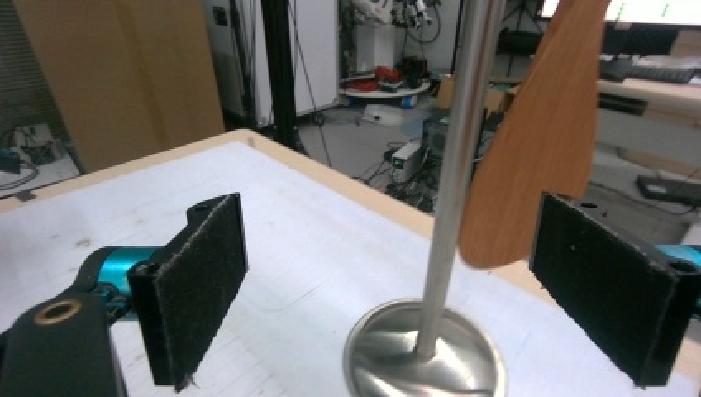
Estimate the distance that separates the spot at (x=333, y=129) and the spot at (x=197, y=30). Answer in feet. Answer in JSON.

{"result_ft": 3.7}

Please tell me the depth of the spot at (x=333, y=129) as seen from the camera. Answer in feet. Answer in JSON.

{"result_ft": 8.9}

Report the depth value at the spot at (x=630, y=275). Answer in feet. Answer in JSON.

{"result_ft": 0.2}

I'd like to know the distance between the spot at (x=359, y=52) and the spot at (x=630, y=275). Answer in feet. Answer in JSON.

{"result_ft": 11.5}

